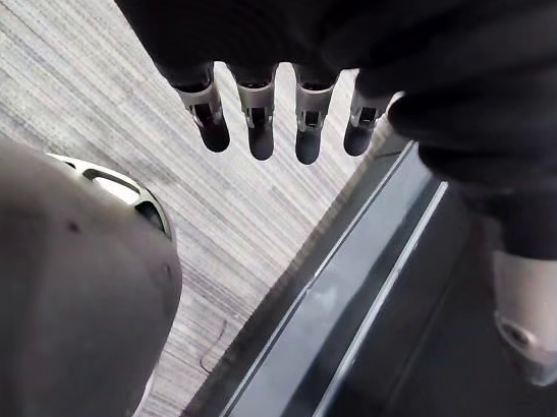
the spot at pixel x=293, y=244 depth (from camera): 0.69 metres
the spot at pixel x=188, y=253 z-depth: 0.59 metres
the spot at pixel x=163, y=403 depth (from camera): 0.57 metres
depth at the spot at pixel x=260, y=323: 0.64 metres
sensor-to-spot at pixel x=84, y=272 distance: 0.17 metres
depth reading for the spot at pixel x=200, y=38: 0.08 metres
the spot at pixel x=4, y=337 range from camera: 0.12 metres
